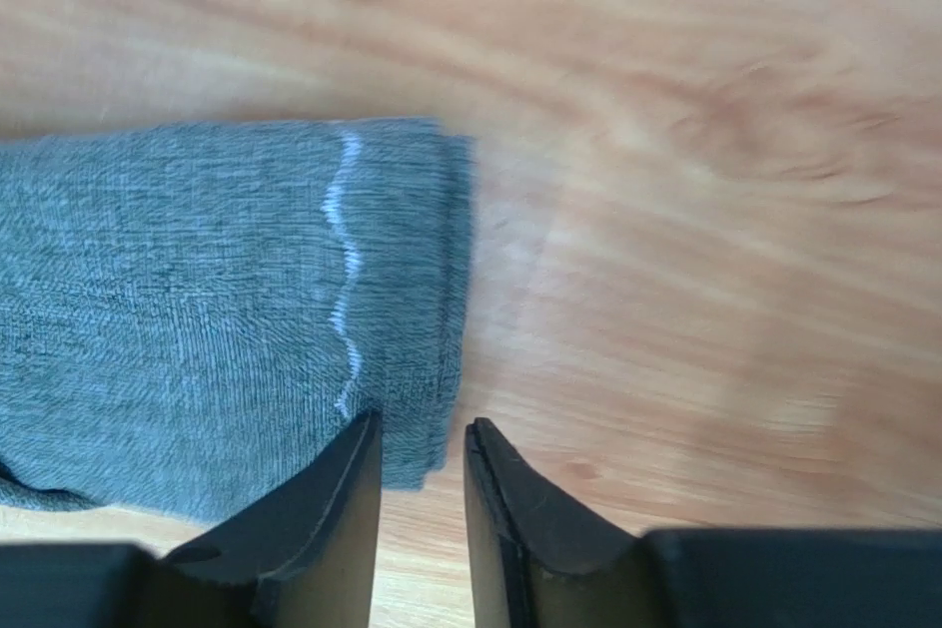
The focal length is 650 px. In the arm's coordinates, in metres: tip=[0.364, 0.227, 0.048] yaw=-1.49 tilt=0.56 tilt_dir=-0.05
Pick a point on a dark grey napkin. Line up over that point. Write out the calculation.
Dark grey napkin: at (108, 313)
Spot straight below the gripper: (415, 409)
Gap right in the picture: about -0.073 m
Gap up in the picture: about 0.026 m
Picture right, in the arm's axes = (cos(yaw), sin(yaw)) = (cos(-1.49), sin(-1.49)) = (0.081, -0.997)
Picture up, in the arm's axes = (-sin(yaw), cos(yaw)) = (0.997, 0.081)
Move = gap right * picture right + gap up * picture up = -0.073 * (0.081, -0.997) + 0.026 * (0.997, 0.081) = (0.020, 0.075) m
Target = tip + move = (0.364, 0.227) + (0.020, 0.075) = (0.384, 0.302) m
Length of the move = sqrt(0.020^2 + 0.075^2) = 0.078 m
Already lined up (within 0.02 m)? 0.078 >= 0.02, so no
